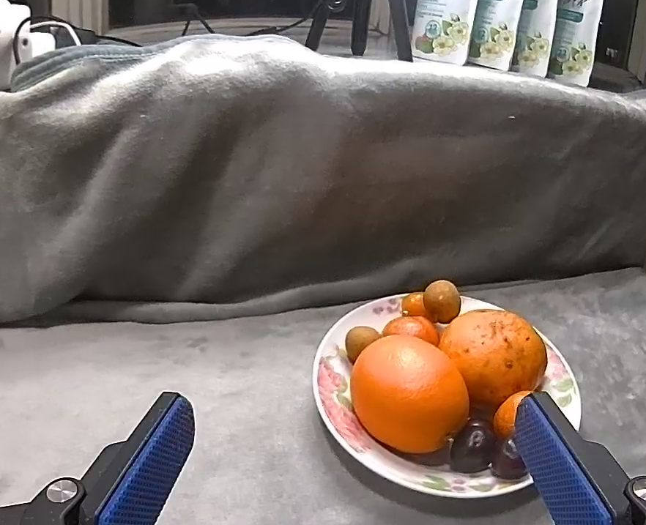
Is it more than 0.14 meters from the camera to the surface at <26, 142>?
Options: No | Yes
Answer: Yes
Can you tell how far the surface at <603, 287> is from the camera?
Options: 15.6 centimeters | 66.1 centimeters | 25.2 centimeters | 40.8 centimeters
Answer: 40.8 centimeters
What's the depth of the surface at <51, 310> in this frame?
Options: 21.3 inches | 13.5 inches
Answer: 13.5 inches
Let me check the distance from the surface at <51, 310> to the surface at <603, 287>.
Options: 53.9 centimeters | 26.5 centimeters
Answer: 53.9 centimeters
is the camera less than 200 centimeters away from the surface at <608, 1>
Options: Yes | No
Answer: Yes
